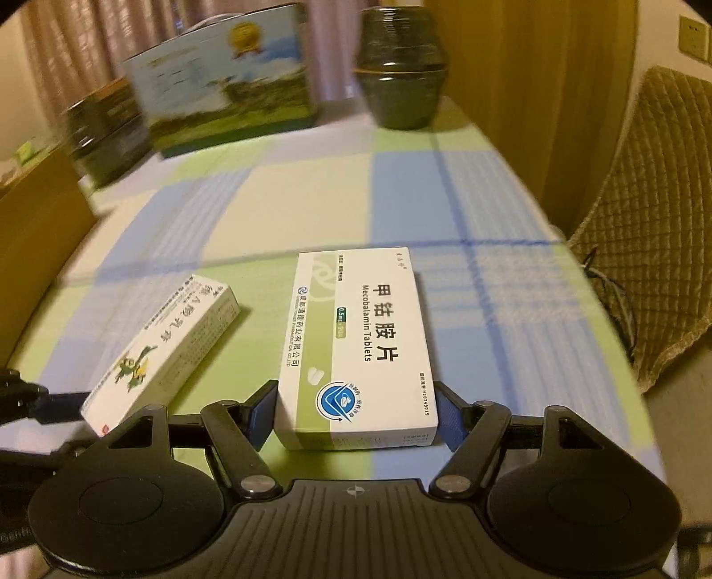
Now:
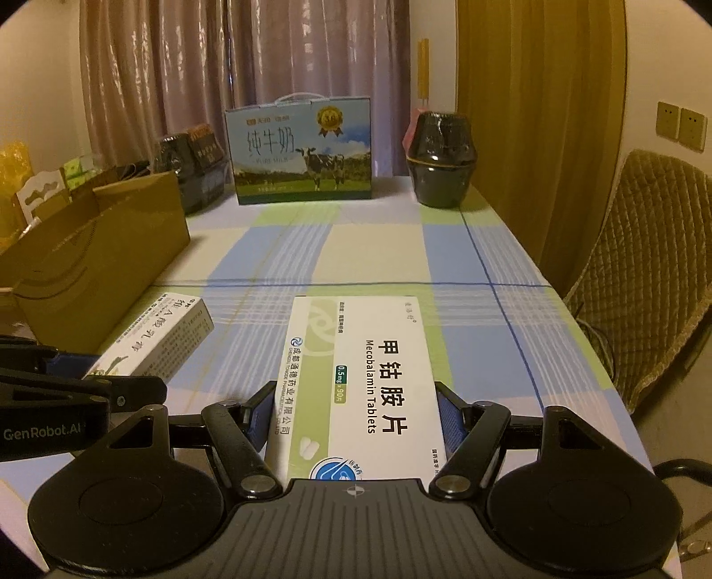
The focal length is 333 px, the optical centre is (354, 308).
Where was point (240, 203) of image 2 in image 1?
[165, 157]
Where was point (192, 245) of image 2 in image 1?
[97, 224]
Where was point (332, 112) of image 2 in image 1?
[246, 28]
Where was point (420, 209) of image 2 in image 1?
[373, 133]
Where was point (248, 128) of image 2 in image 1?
[152, 71]
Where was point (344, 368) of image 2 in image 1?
moved
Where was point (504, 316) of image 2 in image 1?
[485, 303]
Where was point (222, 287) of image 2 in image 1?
[107, 282]
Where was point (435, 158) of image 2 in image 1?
[387, 65]
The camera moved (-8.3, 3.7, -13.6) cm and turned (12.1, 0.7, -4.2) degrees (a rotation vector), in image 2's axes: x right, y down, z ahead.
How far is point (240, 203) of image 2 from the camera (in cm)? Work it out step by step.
Same point in image 1: (165, 157)
Lens distortion: too large to triangulate
Depth by eye: about 63.2 cm
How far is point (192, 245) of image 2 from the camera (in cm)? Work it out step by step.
Same point in image 1: (97, 224)
Lens distortion: too large to triangulate
Depth by eye: about 50.7 cm
